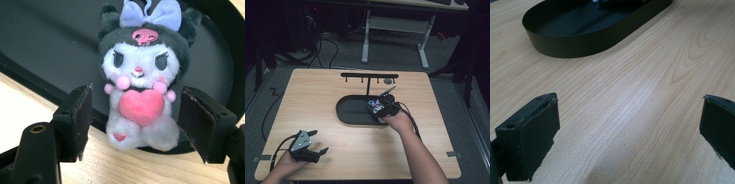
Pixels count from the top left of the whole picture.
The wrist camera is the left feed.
need distance the black oval tray at [29, 49] to the spot at pixel [152, 81]
Roughly is fine. Answer: ~13 cm
Where along the depth axis is the spot at pixel [141, 60], counting from the camera? Roughly is fine. Answer: ~12 cm
Find the depth of the black oval tray at [29, 49]. Roughly is fine. Answer: ~17 cm
From the camera's viewpoint, is the spot at pixel [127, 67] closer in than the spot at pixel [197, 115]? Return a boolean. Answer: false
how far is it the spot at pixel [241, 83] to the spot at pixel [197, 115]
Roughly is fine. Answer: ~10 cm
For this image, is the camera closer to the spot at pixel [152, 81] or not, when compared with the spot at pixel [241, 83]? Return a boolean. Answer: true
what depth is the spot at pixel [103, 21] at
Roughly is fine. Answer: ~17 cm
Say the depth of the spot at pixel [15, 116]. Roughly is fine. Answer: ~16 cm
